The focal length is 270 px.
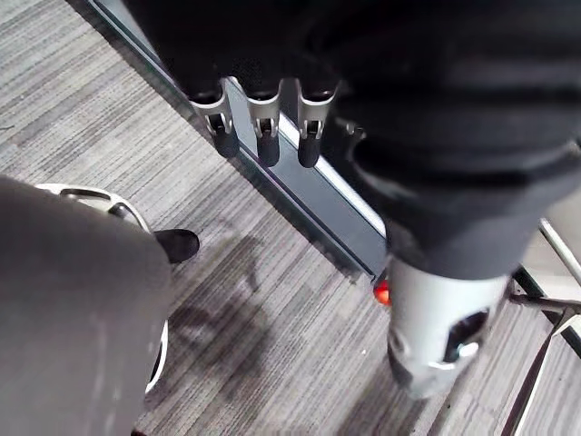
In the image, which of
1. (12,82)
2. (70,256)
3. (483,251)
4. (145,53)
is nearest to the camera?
(483,251)

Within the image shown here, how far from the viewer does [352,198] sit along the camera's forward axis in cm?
48.7

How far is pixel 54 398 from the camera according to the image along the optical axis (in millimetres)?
103

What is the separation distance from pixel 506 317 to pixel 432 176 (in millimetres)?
903

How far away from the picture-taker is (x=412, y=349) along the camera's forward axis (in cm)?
10.2

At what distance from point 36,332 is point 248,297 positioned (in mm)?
481

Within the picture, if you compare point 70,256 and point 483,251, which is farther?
point 70,256

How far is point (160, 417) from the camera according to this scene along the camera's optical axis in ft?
1.632

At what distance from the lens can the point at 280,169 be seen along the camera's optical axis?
1.543ft

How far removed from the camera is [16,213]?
102 millimetres

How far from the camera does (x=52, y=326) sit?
0.337ft

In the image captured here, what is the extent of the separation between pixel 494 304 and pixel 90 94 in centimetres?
71.6

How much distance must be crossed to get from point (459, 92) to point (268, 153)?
144 mm

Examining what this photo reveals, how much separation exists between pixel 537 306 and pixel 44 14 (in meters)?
1.291

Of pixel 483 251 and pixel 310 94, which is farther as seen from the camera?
pixel 310 94

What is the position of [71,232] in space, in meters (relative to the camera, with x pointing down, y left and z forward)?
(0.003, 0.102, 0.124)

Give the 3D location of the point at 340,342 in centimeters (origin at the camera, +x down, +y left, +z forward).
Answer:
(25.4, -9.2, 59.8)

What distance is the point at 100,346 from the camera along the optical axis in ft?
0.415

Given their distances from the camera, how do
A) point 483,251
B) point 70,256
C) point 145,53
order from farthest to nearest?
1. point 145,53
2. point 70,256
3. point 483,251

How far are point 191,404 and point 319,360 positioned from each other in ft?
0.846

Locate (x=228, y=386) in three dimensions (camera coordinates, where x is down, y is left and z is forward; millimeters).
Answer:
(310, 136, 532)

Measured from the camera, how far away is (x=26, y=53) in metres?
0.521
